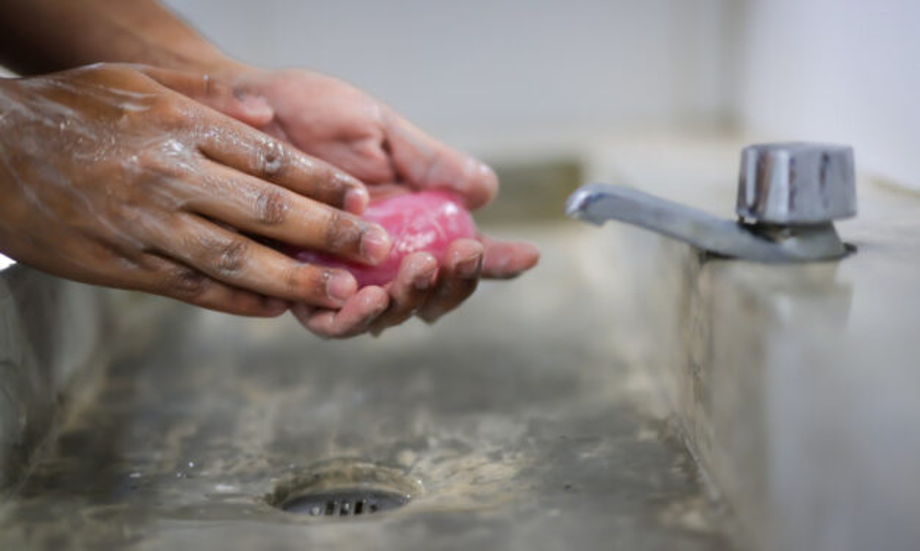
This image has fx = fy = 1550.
the faucet real width:
47 mm.
larger item between the faucet and the metal drain cover:
The faucet.
the sink drain at (x=344, y=490) tip-to-tip length:
71 mm.
